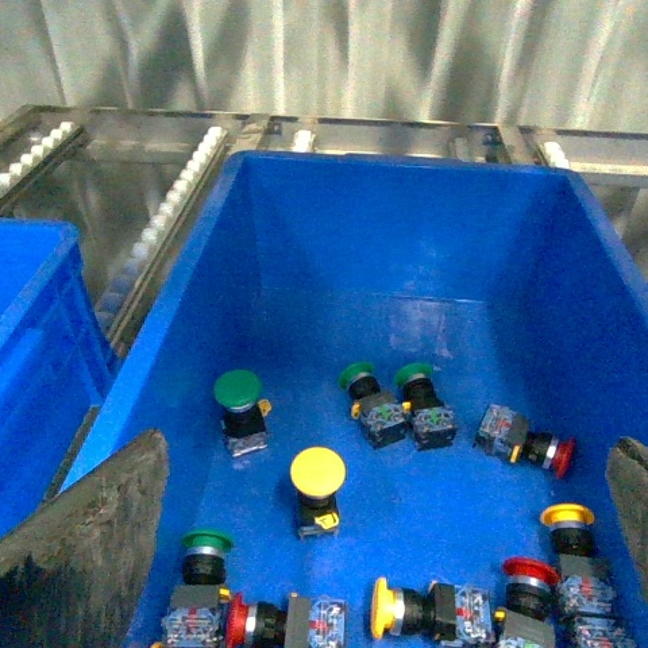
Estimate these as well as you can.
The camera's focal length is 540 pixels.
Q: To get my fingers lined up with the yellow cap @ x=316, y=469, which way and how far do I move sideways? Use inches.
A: 0.8 inches left
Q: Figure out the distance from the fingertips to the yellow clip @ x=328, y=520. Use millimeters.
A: 328 millimeters
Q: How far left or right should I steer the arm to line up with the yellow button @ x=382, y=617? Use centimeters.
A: 2.5 centimeters right
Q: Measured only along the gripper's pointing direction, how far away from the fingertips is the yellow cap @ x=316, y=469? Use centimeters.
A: 21.3 centimeters
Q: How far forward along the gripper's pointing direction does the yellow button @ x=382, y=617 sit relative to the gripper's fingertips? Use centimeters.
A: 13.7 centimeters
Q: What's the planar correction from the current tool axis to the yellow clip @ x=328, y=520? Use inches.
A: 0.5 inches left and 10.1 inches down
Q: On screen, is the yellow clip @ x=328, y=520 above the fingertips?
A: no
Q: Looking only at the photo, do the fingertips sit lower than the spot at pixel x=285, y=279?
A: yes
